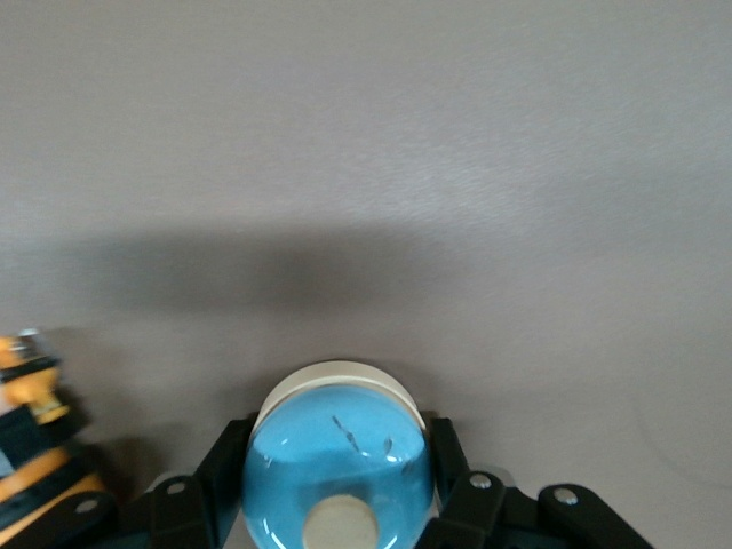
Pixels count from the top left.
<question>What distance is the orange-red button at (42, 408) from the camera at in centimetres? Tell me briefly.</question>
<answer>14 cm.</answer>
<question>Distance, point (396, 40) to the orange-red button at (42, 408) in centimetres? Tell me briefly.</question>
<answer>approx 16 cm</answer>
<question>Tell me by how much point (69, 133) is farther from the camera than point (476, 530). Report lengths in centimetres. Tell me briefly.</question>
<answer>About 6 cm further away.</answer>
<question>Distance from point (476, 530) to point (572, 33) in centimetres? Tell me briefly.</question>
<answer>Roughly 15 cm.</answer>
<question>I'd like the distance from the camera to point (277, 63). Report lengths in centimetres. Answer in a sentence.</question>
<answer>I'd say 14 cm.</answer>
<question>What is the depth value of point (659, 136) in centimetres? Answer in a sentence.</question>
<answer>Its depth is about 15 cm.</answer>
<question>Find the depth of point (396, 40). Report lengths in centimetres. Tell me briefly.</question>
<answer>Estimated at 14 cm.</answer>
